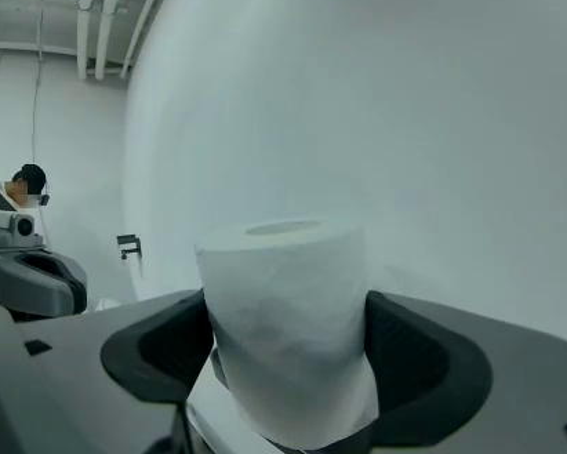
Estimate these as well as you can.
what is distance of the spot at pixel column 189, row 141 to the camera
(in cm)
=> 40.2 cm
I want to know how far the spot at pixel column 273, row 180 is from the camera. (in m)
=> 0.238 m
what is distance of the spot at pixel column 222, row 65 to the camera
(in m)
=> 0.293 m
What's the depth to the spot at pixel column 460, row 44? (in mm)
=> 87 mm
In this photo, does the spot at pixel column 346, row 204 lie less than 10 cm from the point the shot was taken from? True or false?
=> False
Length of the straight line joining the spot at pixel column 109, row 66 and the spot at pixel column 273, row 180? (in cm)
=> 245.7 cm
